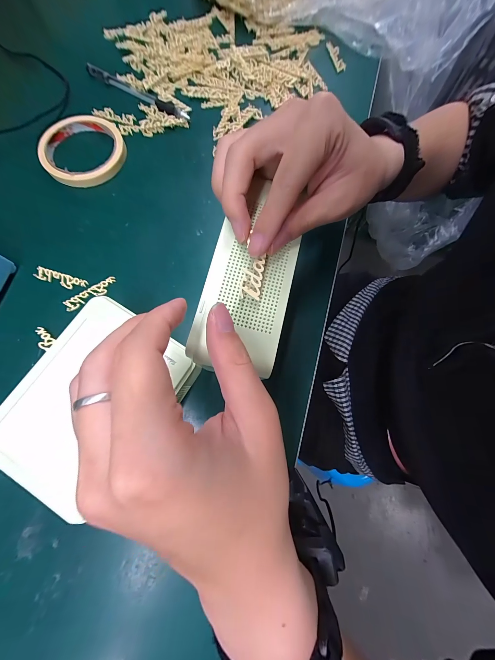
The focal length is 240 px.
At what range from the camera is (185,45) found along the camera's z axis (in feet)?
1.101

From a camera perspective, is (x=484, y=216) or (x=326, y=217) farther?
(x=484, y=216)

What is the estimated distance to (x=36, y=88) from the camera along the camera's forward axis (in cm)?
34.2

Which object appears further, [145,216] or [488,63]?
[488,63]

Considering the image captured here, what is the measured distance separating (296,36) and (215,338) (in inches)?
19.37

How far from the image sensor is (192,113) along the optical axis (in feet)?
1.031

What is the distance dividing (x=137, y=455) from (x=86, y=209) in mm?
314

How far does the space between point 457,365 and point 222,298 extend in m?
0.170

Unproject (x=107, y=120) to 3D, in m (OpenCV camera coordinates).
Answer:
(-0.175, -0.263, 0.307)

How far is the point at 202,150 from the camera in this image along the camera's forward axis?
0.999 ft

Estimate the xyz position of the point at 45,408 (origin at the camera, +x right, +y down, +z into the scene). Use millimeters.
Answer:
(-153, 60, 184)

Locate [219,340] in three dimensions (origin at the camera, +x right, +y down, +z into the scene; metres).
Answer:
(-0.013, 0.005, 0.109)

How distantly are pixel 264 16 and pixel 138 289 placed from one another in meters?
0.428

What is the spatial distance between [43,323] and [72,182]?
166mm

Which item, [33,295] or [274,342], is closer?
[274,342]

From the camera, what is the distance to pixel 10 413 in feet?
0.593

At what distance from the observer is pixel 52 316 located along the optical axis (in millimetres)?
248

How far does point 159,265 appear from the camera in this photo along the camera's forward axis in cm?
27.0

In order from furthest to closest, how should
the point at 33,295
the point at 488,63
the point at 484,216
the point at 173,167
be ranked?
the point at 488,63, the point at 173,167, the point at 33,295, the point at 484,216

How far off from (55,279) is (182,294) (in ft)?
0.442

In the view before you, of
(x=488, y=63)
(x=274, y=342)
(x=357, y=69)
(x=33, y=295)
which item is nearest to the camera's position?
(x=274, y=342)

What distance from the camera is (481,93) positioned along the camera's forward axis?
0.724 ft

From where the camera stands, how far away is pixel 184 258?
271mm
